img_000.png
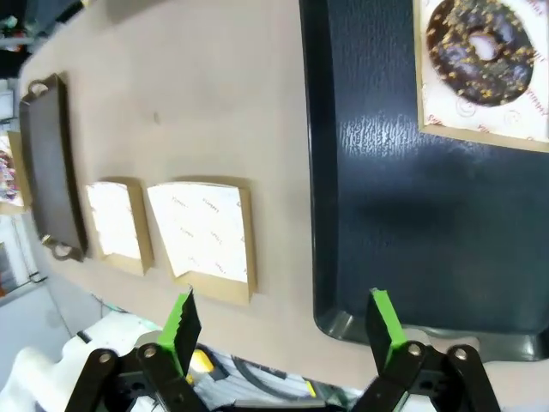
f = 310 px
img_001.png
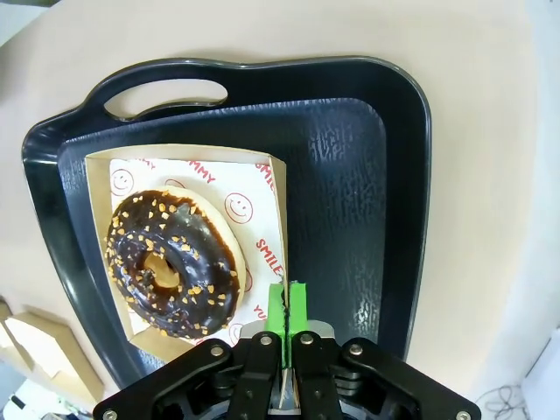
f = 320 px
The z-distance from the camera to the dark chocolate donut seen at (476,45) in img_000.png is 7 in.
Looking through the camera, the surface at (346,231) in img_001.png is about 7 in away.
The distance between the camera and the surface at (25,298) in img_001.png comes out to 12 in.
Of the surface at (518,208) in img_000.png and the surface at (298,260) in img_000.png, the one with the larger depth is the surface at (298,260) in img_000.png.
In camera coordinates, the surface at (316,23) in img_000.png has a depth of 10 in.
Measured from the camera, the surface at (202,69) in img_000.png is 13 in away.
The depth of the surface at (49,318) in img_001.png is 12 in.
